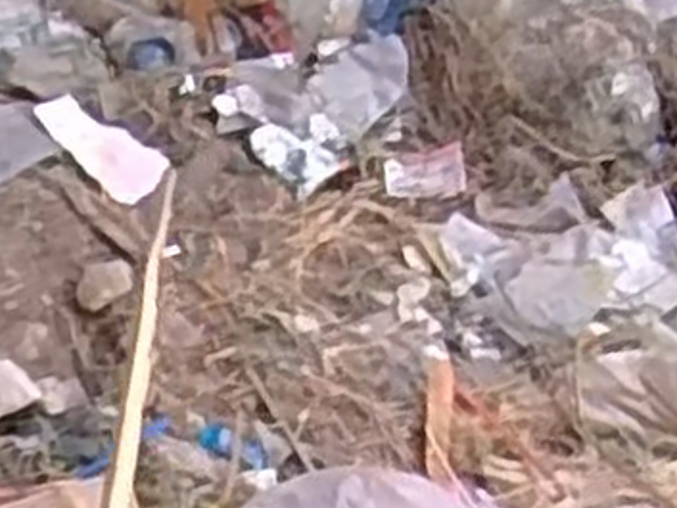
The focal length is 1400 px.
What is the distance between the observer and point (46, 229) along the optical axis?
1162 mm

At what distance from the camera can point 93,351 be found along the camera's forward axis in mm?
1073

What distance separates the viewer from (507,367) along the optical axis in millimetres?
1089

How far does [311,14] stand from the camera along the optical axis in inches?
54.66

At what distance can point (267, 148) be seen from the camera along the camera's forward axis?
1266 mm

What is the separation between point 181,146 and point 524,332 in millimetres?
363

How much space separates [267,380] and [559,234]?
303 millimetres

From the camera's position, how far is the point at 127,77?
1.308 meters

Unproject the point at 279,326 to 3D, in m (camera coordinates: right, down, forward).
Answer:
(-0.046, 0.056, 1.095)

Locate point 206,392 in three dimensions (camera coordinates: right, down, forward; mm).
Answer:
(-95, 99, 1015)

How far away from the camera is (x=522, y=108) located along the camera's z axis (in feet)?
4.112

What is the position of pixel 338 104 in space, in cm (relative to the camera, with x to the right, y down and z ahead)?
(0.0, -14.2, 132.0)

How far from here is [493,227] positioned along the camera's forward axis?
1.195 metres

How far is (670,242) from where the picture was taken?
46.71 inches
